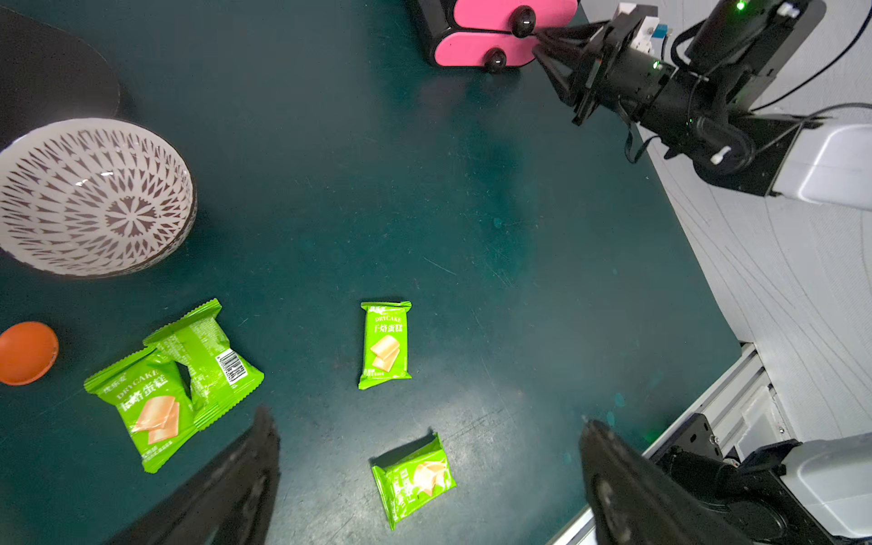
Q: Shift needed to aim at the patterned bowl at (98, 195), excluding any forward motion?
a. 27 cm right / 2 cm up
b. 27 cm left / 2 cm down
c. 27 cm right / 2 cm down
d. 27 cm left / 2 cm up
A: d. 27 cm left / 2 cm up
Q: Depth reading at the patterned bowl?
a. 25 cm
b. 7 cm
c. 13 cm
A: a. 25 cm
